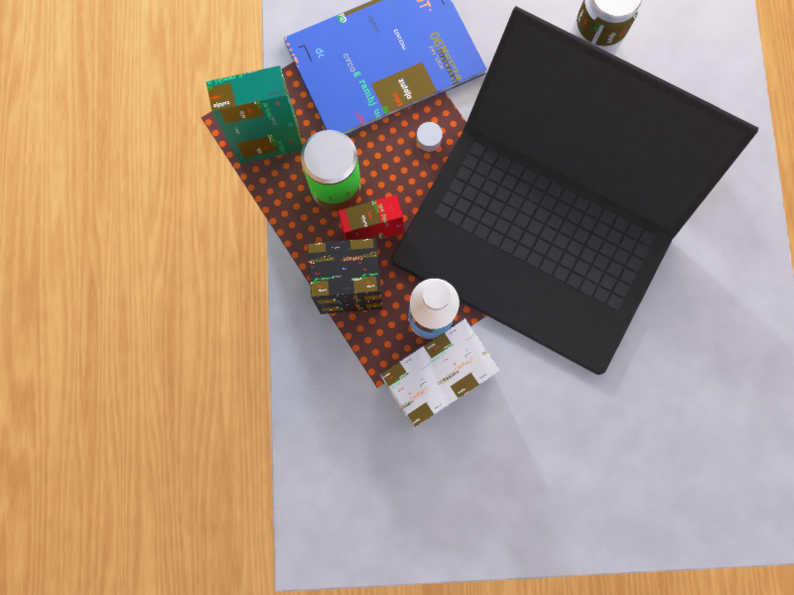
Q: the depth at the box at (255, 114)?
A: Around 94.5 cm.
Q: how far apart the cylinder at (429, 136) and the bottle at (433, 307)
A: Around 28.5 cm.
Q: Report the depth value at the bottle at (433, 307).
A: Around 88.7 cm.
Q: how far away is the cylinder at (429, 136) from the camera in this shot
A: Around 106.7 cm.
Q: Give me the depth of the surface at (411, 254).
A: Around 104.8 cm.
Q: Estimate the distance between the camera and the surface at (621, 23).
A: Around 98.6 cm.
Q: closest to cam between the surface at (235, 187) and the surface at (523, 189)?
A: The surface at (523, 189).
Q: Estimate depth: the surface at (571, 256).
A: Around 104.7 cm.
